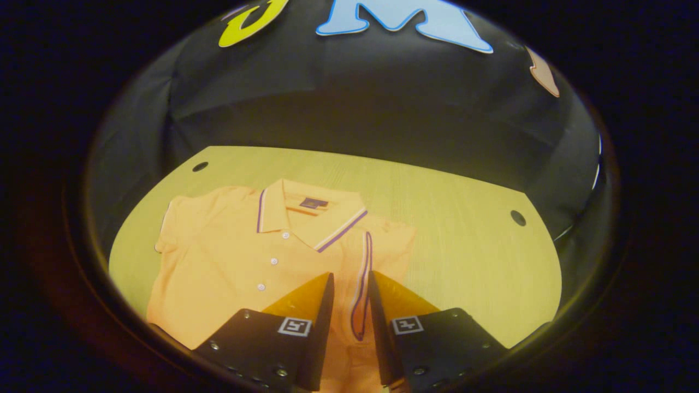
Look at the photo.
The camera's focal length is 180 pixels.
is the camera less than 0.5 metres away from the spot at pixel x=479, y=187
Reply YES or NO.
YES

please estimate depth for the spot at pixel x=269, y=153
roughly 0.403 metres

Report the depth value at the spot at pixel x=354, y=304.
roughly 0.150 metres

closest to cam between the spot at pixel x=485, y=184 and the spot at pixel x=413, y=96?
the spot at pixel x=413, y=96

Find the distance between the spot at pixel x=277, y=293 and the camera.
roughly 0.152 metres

